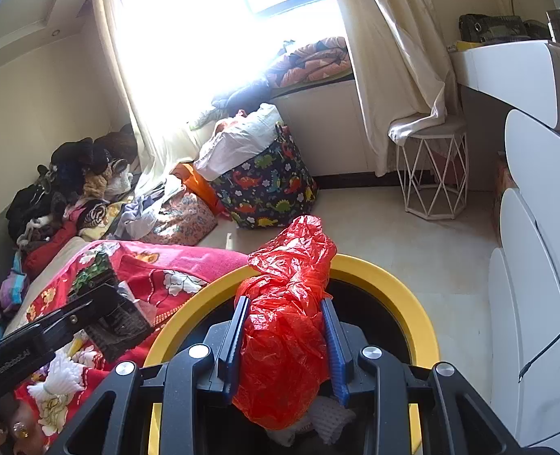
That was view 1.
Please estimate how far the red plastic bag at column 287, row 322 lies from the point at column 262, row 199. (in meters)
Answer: 1.17 m
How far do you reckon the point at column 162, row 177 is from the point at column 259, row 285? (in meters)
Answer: 1.74 m
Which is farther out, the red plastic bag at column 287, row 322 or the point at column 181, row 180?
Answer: The point at column 181, row 180
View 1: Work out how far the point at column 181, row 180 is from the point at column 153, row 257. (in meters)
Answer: 1.27 m
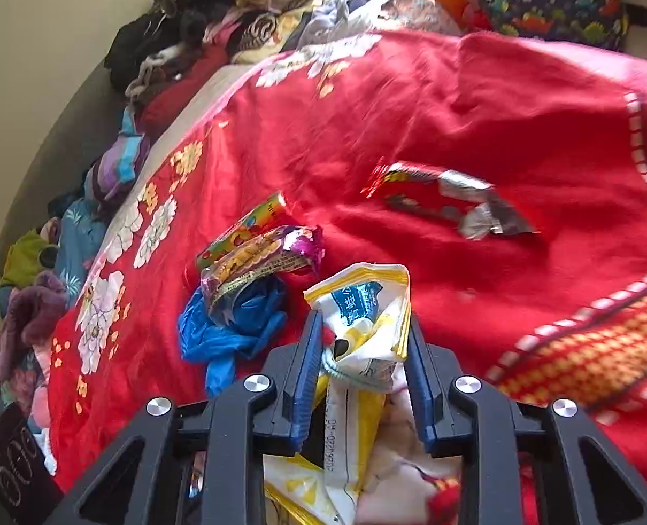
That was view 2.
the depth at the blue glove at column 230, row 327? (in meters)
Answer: 0.18 m
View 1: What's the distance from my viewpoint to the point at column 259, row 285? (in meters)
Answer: 0.13 m
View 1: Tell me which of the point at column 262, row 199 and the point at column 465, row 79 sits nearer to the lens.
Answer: The point at column 465, row 79
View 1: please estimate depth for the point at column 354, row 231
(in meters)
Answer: 1.14 m
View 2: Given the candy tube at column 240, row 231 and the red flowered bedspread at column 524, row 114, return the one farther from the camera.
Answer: The candy tube
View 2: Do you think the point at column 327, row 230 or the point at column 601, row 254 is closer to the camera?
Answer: The point at column 601, row 254
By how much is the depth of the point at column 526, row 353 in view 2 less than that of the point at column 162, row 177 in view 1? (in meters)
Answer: 1.51 m
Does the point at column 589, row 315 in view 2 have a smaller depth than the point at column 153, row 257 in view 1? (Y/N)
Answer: Y
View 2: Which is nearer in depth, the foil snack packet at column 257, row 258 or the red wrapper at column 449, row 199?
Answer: The red wrapper
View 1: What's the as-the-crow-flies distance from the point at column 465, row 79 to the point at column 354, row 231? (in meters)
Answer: 0.87 m
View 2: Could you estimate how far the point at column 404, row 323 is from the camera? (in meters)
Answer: 0.10 m
